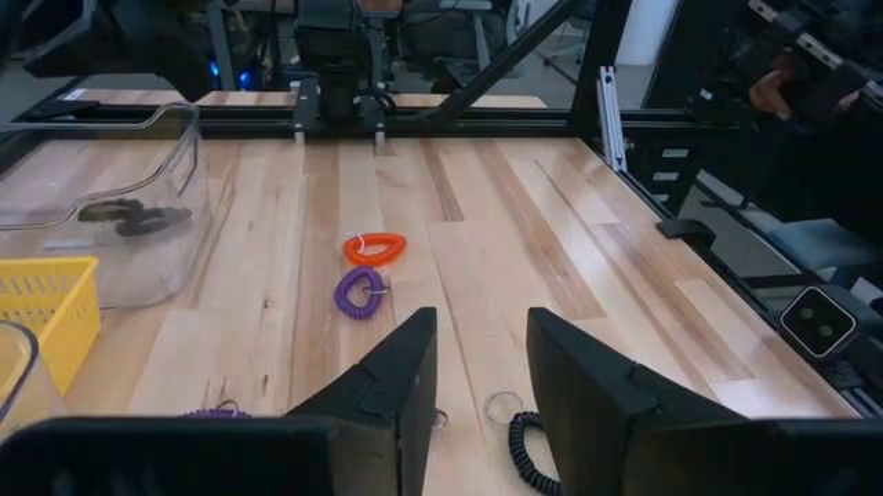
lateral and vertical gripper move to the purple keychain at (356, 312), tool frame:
left: 8.2 cm, down: 11.3 cm
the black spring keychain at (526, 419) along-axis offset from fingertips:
14.2 cm
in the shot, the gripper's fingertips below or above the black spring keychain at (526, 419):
above
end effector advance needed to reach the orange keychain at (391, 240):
31.9 cm
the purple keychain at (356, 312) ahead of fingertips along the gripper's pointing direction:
22.5 cm
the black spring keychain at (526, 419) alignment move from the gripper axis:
right: 4.3 cm, down: 14.9 cm
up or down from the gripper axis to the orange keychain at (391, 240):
down
